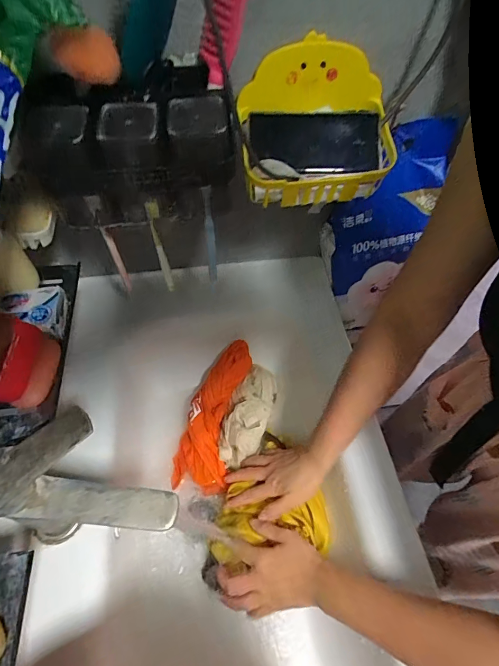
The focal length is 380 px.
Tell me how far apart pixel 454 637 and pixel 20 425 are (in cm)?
43.1

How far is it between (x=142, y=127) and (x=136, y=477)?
0.50 metres

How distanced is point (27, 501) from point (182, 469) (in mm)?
287

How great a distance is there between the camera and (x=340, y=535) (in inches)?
18.86

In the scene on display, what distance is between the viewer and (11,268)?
1.427ft

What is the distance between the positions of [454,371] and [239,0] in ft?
1.75

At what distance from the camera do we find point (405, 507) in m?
0.48

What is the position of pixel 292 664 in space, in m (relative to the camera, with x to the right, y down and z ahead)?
(0.055, 0.422, 0.479)

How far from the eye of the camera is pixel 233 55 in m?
0.42

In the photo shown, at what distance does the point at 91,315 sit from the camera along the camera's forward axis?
649 millimetres

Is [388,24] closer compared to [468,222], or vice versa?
[468,222]

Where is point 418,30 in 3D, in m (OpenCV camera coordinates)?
(0.206, -0.367, 0.457)

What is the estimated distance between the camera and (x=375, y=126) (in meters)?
0.48

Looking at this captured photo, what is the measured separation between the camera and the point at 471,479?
0.50 m

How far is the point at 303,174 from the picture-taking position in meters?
0.48

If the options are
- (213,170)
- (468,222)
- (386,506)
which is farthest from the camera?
(386,506)

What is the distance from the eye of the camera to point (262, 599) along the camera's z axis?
1.468 ft

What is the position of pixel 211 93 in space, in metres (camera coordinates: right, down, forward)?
(-0.042, -0.264, 0.416)

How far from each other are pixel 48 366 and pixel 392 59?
55.2cm

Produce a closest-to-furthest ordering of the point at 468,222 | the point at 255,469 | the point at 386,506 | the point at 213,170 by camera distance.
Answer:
the point at 468,222 < the point at 213,170 < the point at 386,506 < the point at 255,469

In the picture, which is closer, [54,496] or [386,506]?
[54,496]

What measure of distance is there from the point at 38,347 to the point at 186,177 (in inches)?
9.64

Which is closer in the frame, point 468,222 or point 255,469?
point 468,222
